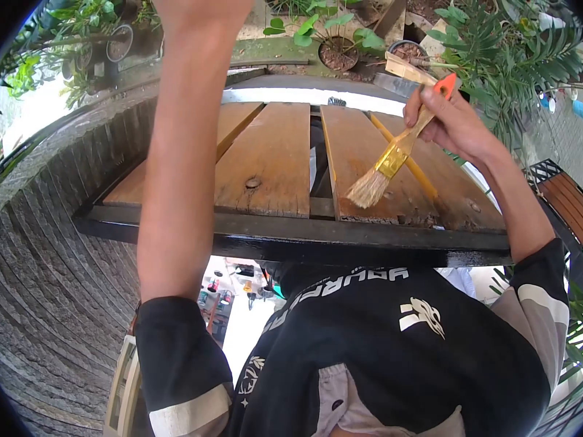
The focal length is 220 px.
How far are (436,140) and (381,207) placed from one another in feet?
0.377

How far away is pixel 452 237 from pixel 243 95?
0.837m

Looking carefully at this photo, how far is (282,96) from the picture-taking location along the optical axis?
0.741 metres

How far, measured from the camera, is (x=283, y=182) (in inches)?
11.04

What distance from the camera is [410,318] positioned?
6.46 inches

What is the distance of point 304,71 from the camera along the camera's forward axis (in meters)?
1.601

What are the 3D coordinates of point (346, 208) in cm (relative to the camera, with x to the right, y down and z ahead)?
(6.1, -1.1, 24.1)

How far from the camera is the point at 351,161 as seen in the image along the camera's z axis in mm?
334

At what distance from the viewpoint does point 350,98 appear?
787 millimetres

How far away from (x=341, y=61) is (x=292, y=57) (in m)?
0.490

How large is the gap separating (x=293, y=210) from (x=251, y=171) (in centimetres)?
9.6

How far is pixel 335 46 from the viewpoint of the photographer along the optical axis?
119.3 centimetres

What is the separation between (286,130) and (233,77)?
79.6 centimetres

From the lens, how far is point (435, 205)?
0.279 m

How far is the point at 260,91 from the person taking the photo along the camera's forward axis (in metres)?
0.762

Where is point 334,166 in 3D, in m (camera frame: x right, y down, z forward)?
(0.064, -0.078, 0.326)

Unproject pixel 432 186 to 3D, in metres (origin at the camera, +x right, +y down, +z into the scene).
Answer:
(0.223, -0.053, 0.301)
